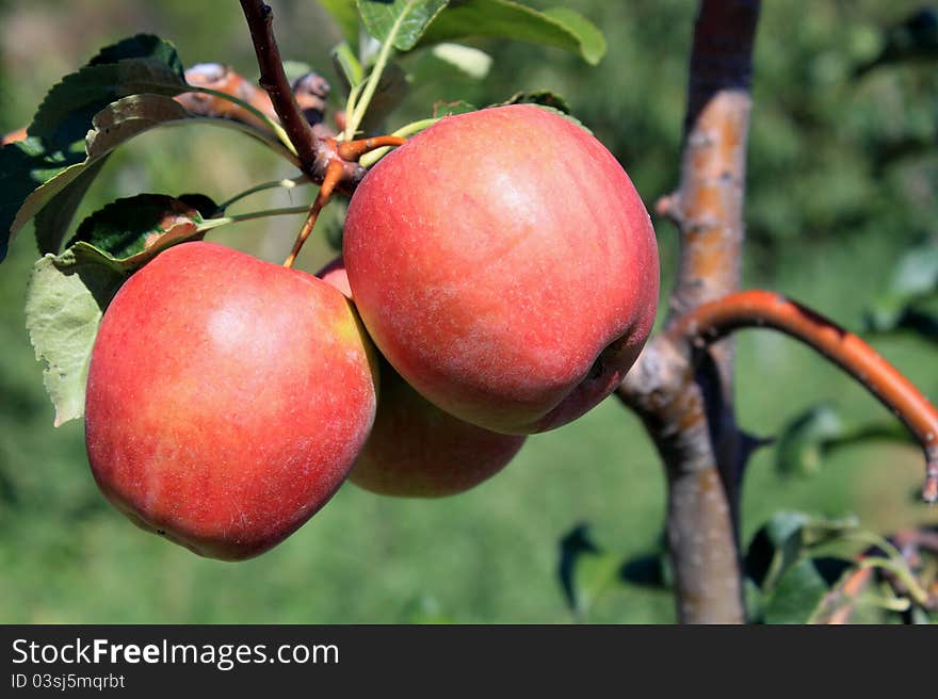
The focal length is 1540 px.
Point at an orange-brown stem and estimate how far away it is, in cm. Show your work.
Position in the image: (318, 207)
Endpoints: (287, 266), (340, 161)
Size in pixels = √((340 - 287)² + (266 - 161)²) = 118 px
True size ≈ 2.9 cm
Depth = focal length · true size / size in pixels = 1540 · 2.9 / 118 = 37.8 cm
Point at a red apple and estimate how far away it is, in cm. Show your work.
Position in the image: (503, 267)
Endpoints: (426, 130), (586, 408)
Size in pixels = √((586 - 426)² + (408 - 130)²) = 321 px
True size ≈ 7.3 cm
Depth = focal length · true size / size in pixels = 1540 · 7.3 / 321 = 35.0 cm
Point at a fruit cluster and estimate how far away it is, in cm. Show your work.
Position in the image: (375, 340)
Endpoints: (94, 472), (644, 208)
Size in pixels = √((644 - 94)² + (472 - 208)²) = 610 px
True size ≈ 14.0 cm
Depth = focal length · true size / size in pixels = 1540 · 14.0 / 610 = 35.3 cm
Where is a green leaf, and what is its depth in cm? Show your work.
Position in the image: (94, 286)
Endpoints: (43, 379), (156, 194)
Size in pixels = √((156 - 43)² + (379 - 194)²) = 217 px
True size ≈ 5.3 cm
Depth = focal length · true size / size in pixels = 1540 · 5.3 / 217 = 37.6 cm
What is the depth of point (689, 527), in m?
0.479
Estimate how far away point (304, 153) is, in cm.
37.5
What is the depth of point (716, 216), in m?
0.474
